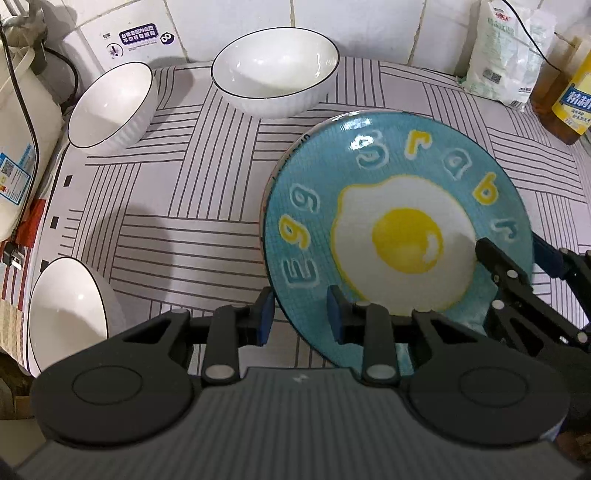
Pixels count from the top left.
depth of the striped cloth seen at (x=177, y=229)	230 millimetres
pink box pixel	Pink box not found
measured distance point (x=381, y=61) to the blue plate seen at (x=399, y=177)	195 millimetres
